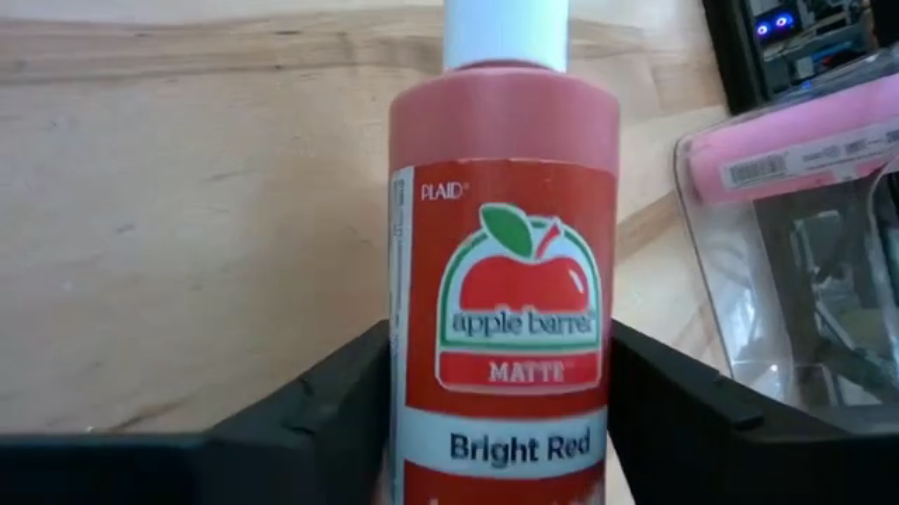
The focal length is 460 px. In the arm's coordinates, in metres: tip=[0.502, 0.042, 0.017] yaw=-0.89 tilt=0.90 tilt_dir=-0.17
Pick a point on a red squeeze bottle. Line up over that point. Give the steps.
Red squeeze bottle: pixel (507, 281)
Spot straight below the gripper: (409, 337)
Offset right in the image ≈ -0.027 m (measured in the arm's xy plane; from this camera angle, the point appears right of the landing spot)
Offset up in the image ≈ 0.008 m
Image right, in the arm's axes = (cos(yaw), sin(yaw)) = (cos(-0.89), sin(-0.89)) = (0.629, -0.777)
Image up, in the arm's axes = (-sin(yaw), cos(yaw)) = (0.777, 0.629)
Move = offset right × image right + offset up × image up = -0.027 × (0.629, -0.777) + 0.008 × (0.777, 0.629) = (-0.011, 0.026) m
New position = tip + move = (0.502, 0.042) + (-0.011, 0.026) = (0.491, 0.068) m
Length of the move = √((-0.011)² + 0.026²) = 0.028 m
Lined up before moving (within 0.02 m)? 0.028 ≥ 0.02, so no
